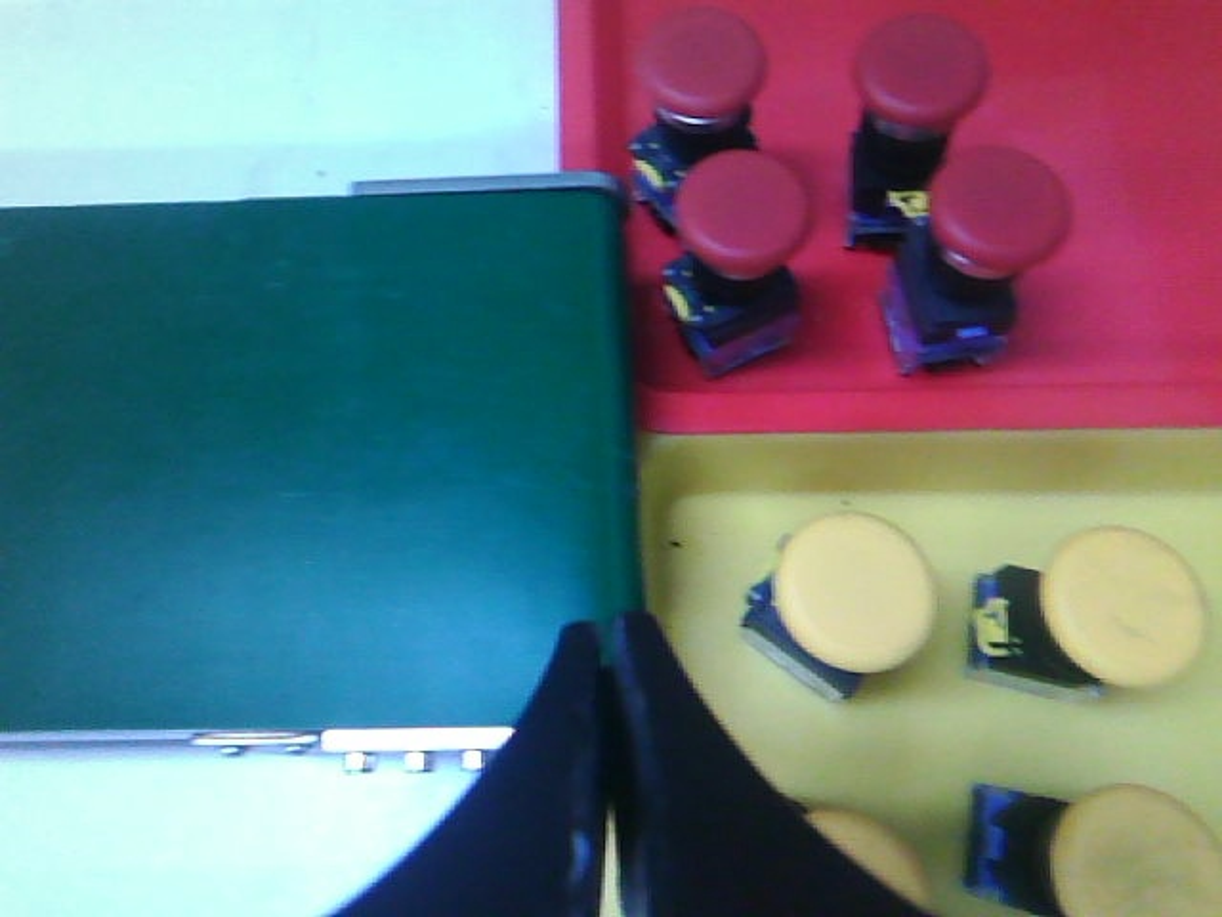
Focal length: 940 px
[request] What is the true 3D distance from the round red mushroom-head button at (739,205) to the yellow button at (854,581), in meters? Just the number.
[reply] 0.107
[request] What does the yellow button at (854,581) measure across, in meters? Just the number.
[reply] 0.038
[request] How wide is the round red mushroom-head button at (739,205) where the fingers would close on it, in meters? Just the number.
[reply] 0.037
